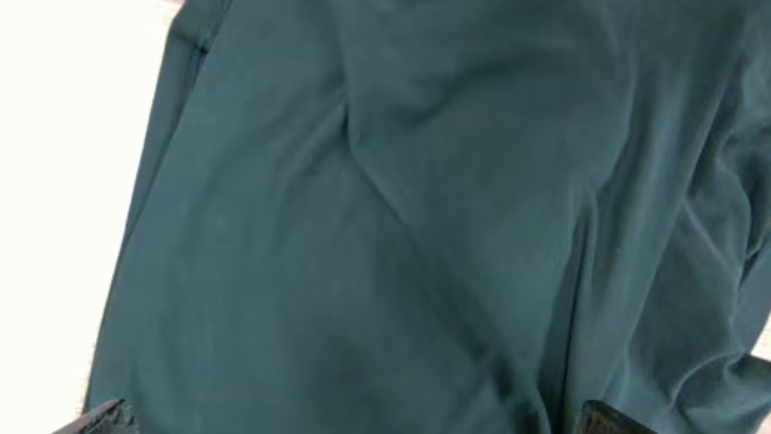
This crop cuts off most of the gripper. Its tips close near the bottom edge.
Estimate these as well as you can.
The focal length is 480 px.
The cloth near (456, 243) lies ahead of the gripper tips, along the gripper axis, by 9 inches.
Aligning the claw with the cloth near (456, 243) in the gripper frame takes 3 inches right and 3 inches down.
